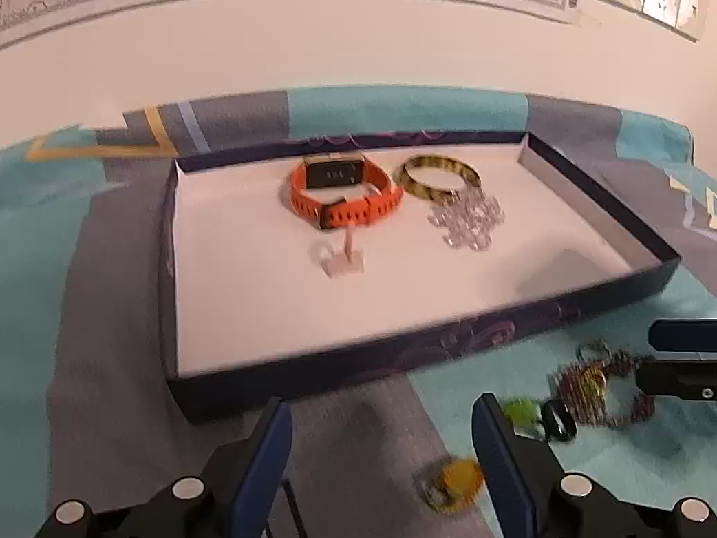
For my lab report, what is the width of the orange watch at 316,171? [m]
0.070 metres.

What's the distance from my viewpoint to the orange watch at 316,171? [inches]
10.9 inches.

